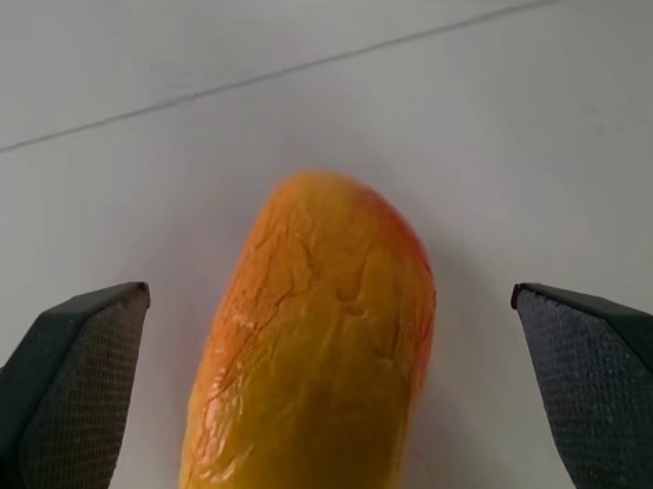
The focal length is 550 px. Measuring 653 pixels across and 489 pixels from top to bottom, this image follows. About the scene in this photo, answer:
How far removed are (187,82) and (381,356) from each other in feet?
0.52

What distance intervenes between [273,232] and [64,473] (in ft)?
0.24

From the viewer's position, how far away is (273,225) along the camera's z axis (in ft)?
0.42

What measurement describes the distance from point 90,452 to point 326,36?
8.23 inches

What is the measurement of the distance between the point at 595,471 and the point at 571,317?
22mm

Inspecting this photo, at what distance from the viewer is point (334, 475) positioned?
0.10 metres

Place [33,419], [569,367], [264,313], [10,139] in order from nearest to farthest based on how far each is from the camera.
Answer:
[33,419] → [569,367] → [264,313] → [10,139]

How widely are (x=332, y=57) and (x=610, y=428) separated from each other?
192mm

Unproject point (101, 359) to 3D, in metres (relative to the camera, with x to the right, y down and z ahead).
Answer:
(-0.032, 0.017, 0.076)

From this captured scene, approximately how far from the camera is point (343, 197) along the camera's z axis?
0.435ft

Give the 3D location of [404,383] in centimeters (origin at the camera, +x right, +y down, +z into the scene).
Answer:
(1.5, 2.8, 11.1)

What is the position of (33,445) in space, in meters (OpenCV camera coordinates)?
(-0.033, 0.022, 0.058)

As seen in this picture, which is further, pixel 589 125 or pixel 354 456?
pixel 589 125

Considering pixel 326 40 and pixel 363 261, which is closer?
pixel 363 261

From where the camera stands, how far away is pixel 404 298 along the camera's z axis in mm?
119

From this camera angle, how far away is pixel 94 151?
20.3cm

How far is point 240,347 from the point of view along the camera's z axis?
10.9 centimetres

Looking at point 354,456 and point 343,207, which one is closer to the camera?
point 354,456

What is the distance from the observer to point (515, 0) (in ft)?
0.82

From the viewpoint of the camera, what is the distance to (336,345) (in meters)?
0.11

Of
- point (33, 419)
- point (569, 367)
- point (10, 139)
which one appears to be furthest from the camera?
point (10, 139)

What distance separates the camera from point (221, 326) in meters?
0.12
